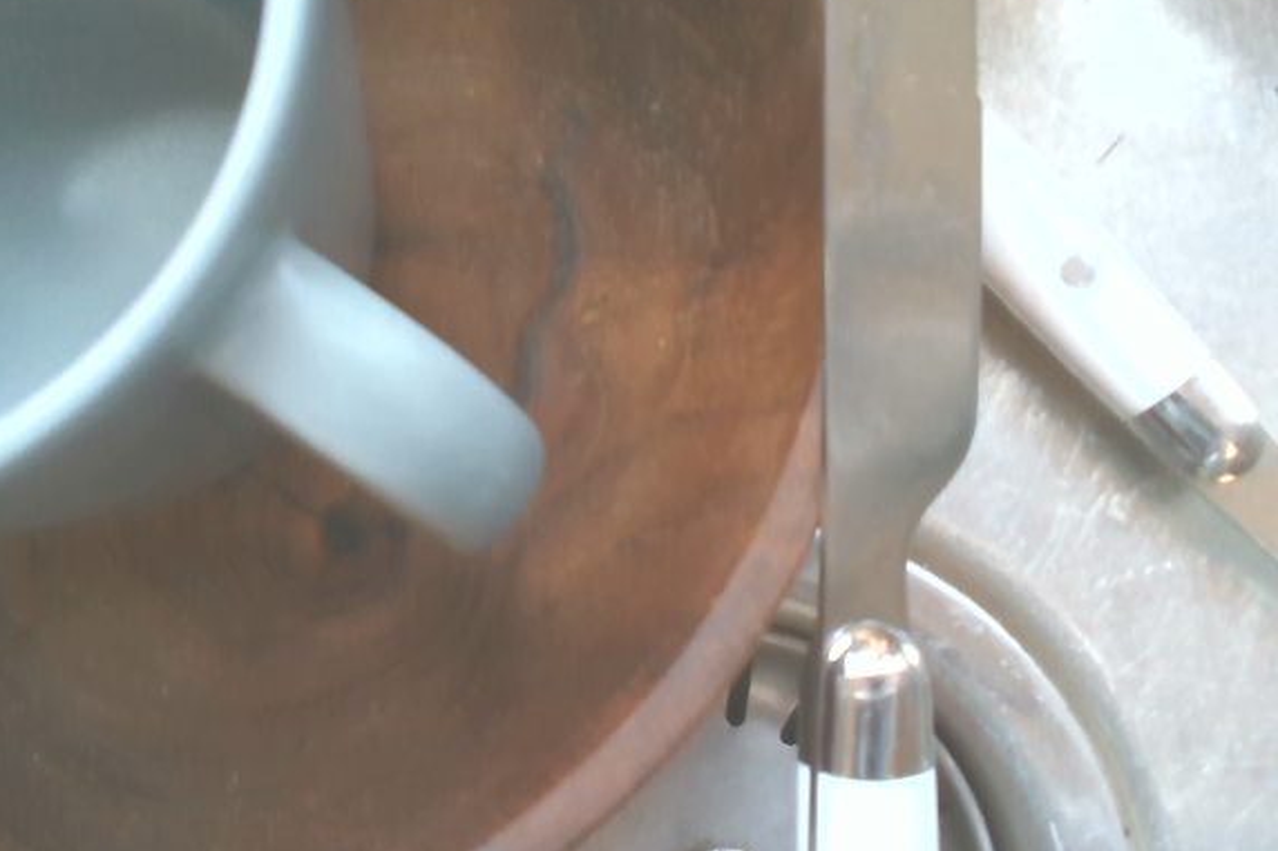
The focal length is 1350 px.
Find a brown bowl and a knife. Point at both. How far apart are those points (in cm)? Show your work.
Brown bowl: at (233, 722), depth ≈ 17.0 cm
Knife: at (1062, 275), depth ≈ 18.6 cm
Difference across the image ≈ 12.4 cm
Depth difference = 18.6 - 17.0 = 1.6 cm
Total distance = √(difference across the image² + depth difference²) = √(12.4² + 1.6²) = 12.5 cm
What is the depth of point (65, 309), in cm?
17.1
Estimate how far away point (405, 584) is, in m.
0.177
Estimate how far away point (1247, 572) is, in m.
0.188
